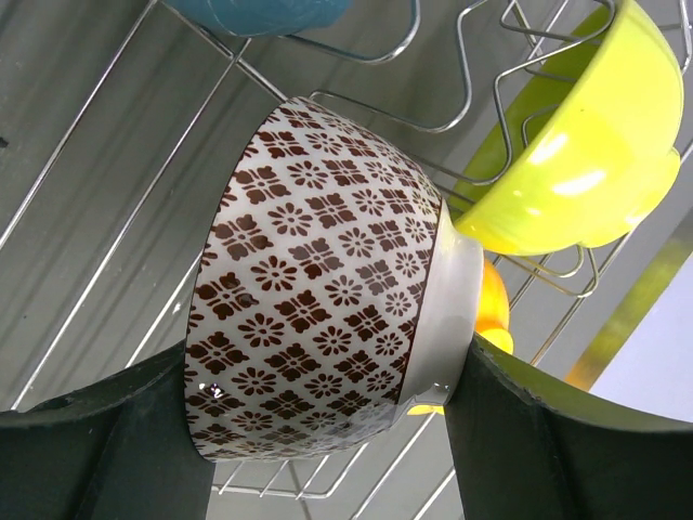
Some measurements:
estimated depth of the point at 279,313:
9 centimetres
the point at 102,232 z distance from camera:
18 centimetres
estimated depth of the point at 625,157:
15 centimetres
